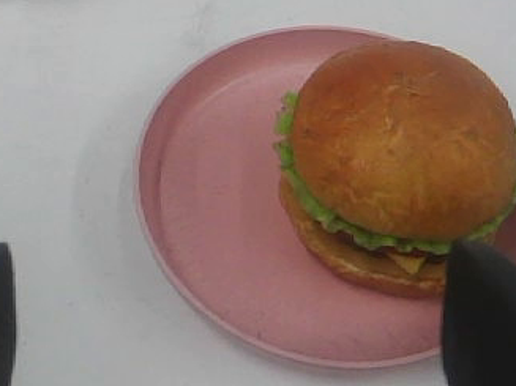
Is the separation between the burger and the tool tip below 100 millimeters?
Nope.

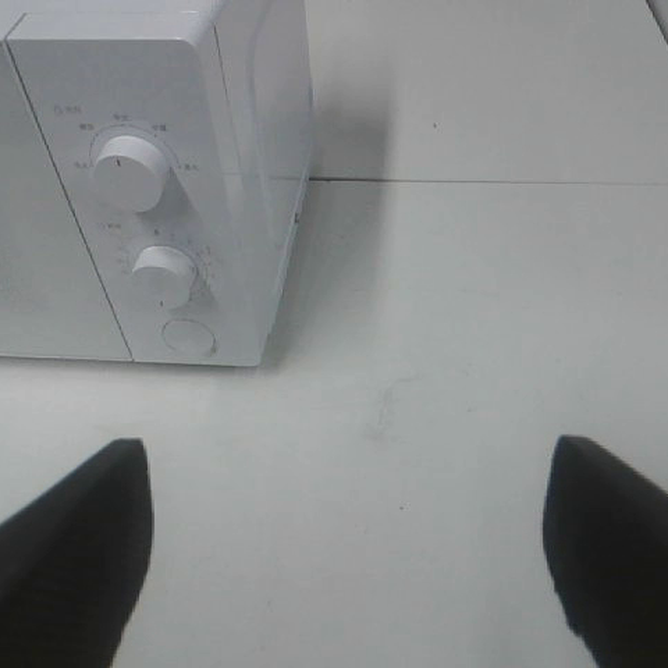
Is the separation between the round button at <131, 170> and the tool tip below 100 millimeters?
Nope.

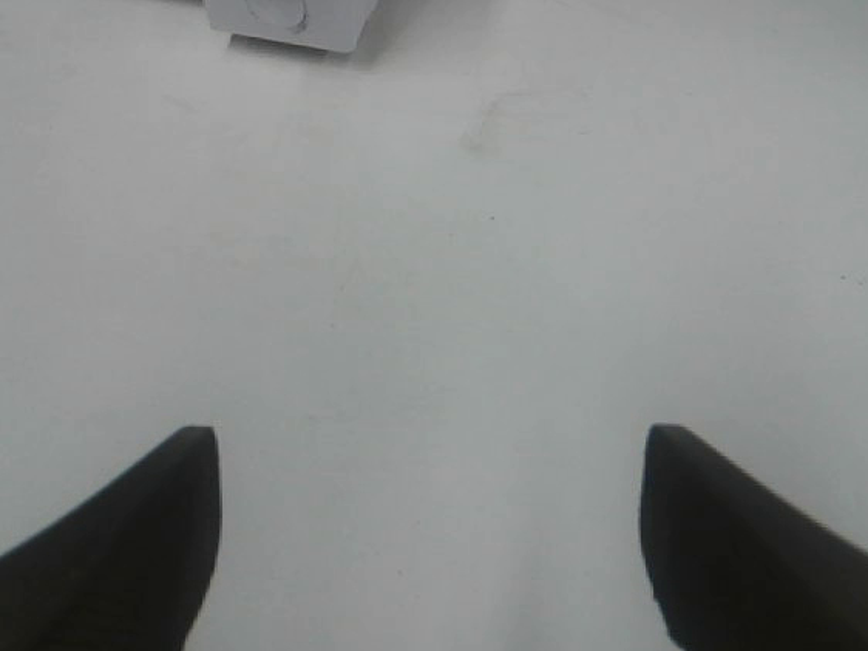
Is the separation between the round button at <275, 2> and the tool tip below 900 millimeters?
Yep.

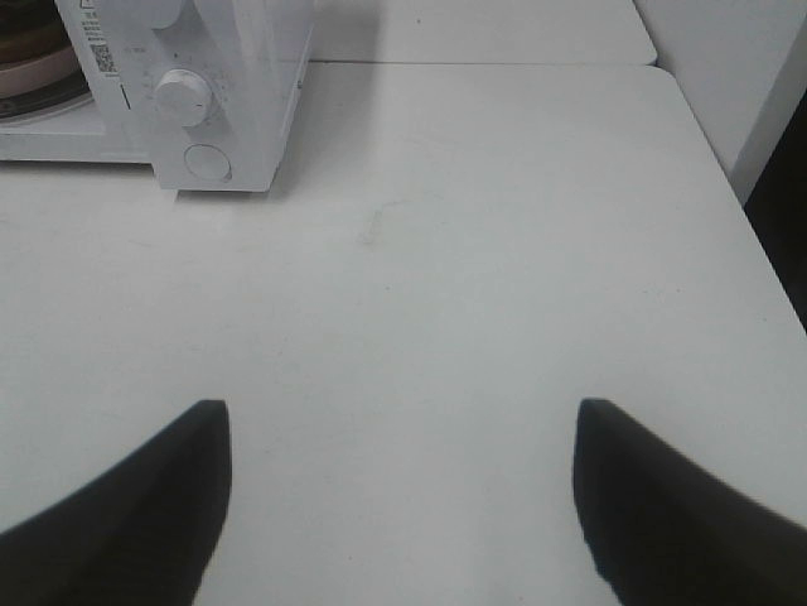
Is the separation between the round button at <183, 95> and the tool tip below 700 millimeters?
Yep.

